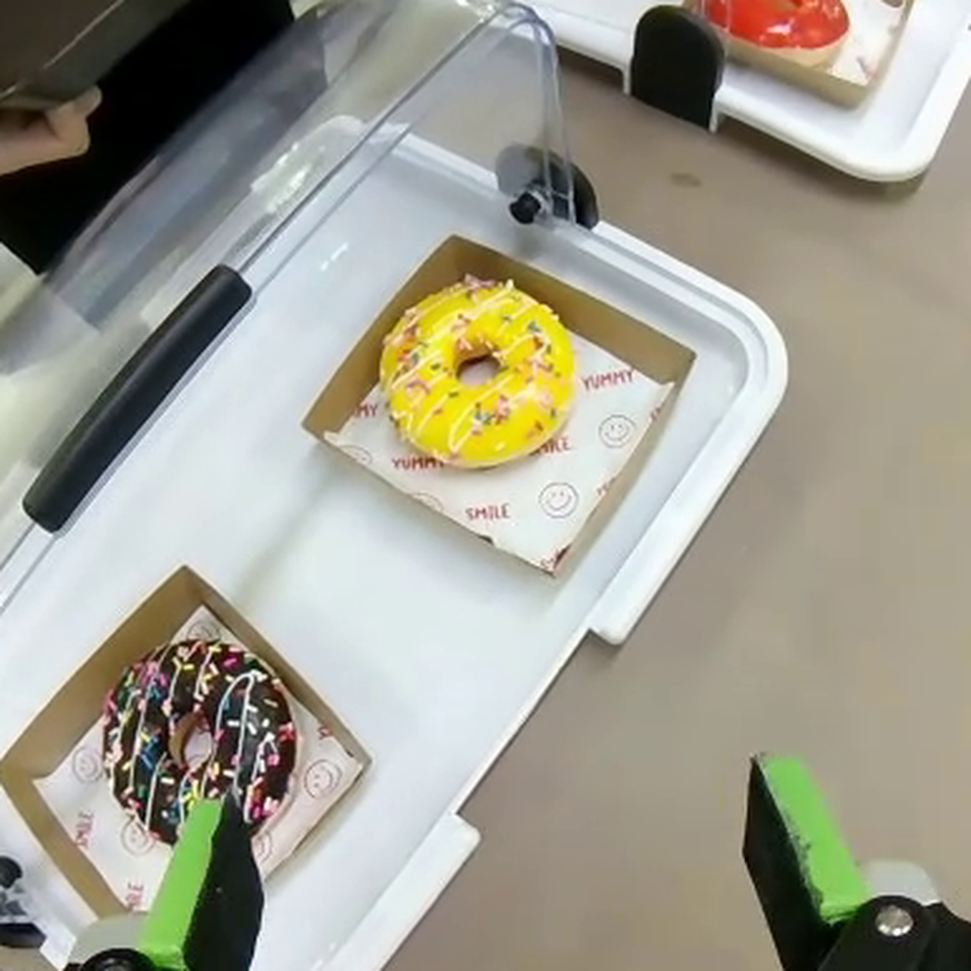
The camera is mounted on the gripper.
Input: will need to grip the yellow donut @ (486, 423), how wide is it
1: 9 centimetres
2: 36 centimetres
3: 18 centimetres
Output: 1
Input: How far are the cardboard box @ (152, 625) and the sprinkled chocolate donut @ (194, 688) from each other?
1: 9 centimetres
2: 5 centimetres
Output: 2
